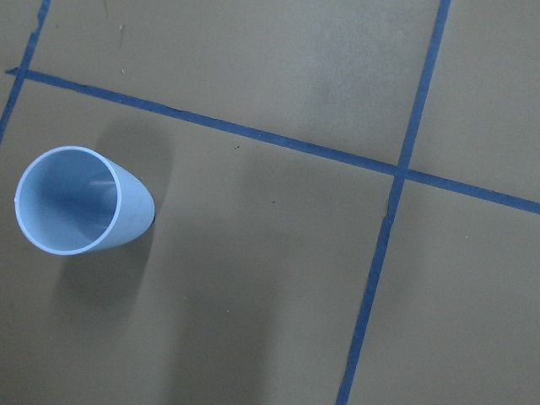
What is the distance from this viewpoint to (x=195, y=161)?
15.09 inches

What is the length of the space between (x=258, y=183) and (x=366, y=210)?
106 millimetres

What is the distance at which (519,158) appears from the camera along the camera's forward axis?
0.366m

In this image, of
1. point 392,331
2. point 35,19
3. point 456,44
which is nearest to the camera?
point 392,331

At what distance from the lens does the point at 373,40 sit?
38.5 centimetres

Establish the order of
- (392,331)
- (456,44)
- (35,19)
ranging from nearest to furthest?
1. (392,331)
2. (456,44)
3. (35,19)

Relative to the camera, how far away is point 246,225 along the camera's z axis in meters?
0.374

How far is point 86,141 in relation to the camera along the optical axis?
392 millimetres

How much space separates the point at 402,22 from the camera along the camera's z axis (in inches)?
15.18

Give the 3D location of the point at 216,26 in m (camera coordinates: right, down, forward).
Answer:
(-0.056, -0.178, 0.397)

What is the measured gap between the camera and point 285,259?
369 millimetres

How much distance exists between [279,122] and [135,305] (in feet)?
0.737

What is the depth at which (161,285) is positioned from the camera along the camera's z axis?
0.373 meters

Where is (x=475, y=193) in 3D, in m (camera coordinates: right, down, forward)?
(0.191, -0.007, 0.365)

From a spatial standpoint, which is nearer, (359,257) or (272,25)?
(359,257)

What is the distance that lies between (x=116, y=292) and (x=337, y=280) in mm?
211

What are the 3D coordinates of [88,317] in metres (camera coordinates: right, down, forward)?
(-0.175, 0.112, 0.373)

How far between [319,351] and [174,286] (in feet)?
0.488

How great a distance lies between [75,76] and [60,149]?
15.6cm

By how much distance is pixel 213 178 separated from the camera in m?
0.381

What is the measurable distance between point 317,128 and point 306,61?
70mm

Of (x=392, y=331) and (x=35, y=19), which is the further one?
(x=35, y=19)

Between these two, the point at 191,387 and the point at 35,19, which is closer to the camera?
the point at 191,387
